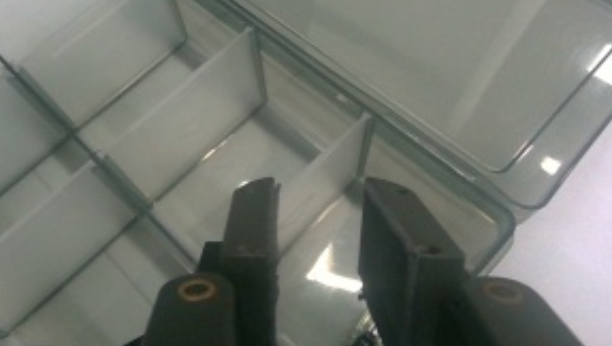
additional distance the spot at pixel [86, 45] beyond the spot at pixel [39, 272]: 0.9 inches.
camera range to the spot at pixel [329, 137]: 7.0 inches.
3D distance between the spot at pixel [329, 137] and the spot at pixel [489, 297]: 4.5 inches.
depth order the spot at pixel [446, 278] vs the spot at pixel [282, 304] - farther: The spot at pixel [282, 304].
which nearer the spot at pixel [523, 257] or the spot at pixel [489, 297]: The spot at pixel [489, 297].
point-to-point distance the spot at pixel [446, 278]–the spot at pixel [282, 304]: 3.4 inches.
